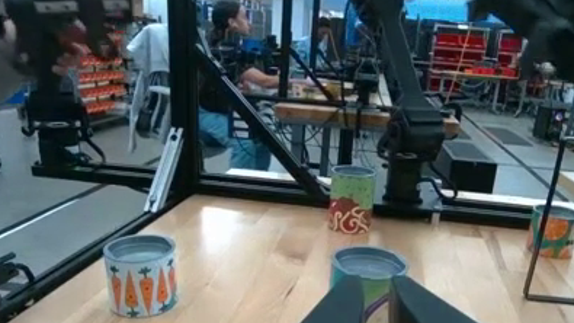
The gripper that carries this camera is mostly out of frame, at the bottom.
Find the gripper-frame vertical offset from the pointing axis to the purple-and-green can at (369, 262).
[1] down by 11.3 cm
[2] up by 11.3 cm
1
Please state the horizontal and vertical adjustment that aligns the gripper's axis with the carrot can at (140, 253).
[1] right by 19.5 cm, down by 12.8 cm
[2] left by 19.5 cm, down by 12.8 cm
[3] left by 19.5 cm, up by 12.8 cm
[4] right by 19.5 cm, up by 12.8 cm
2
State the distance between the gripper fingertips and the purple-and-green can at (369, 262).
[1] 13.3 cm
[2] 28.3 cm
2
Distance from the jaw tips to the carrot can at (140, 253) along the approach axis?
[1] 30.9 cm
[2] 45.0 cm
1
